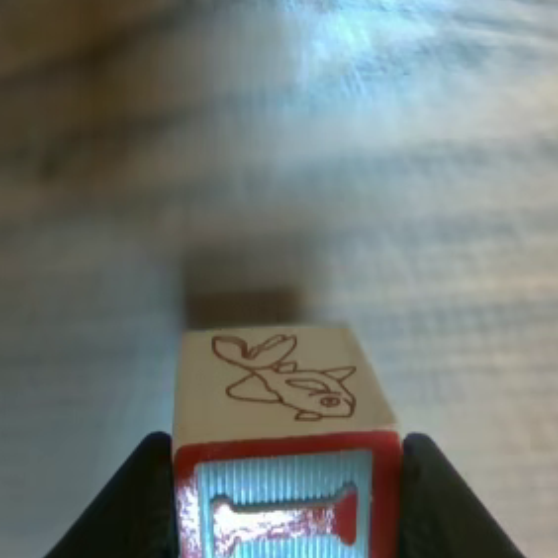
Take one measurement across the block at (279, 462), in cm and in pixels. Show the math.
True span ≈ 2.9 cm
Endpoints: (175, 462), (398, 462)
Apparent span = 398 − 175 = 223 px
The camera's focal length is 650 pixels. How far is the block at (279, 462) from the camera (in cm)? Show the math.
Depth = focal length × true span ÷ apparent span = 650 × 2.9 ÷ 223 = 8.5 cm
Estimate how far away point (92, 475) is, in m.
0.144
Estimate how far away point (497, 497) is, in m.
0.160
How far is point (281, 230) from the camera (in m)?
0.130
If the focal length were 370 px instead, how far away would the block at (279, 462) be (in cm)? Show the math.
Depth = focal length × true span ÷ apparent span = 370 × 2.9 ÷ 223 = 4.8 cm
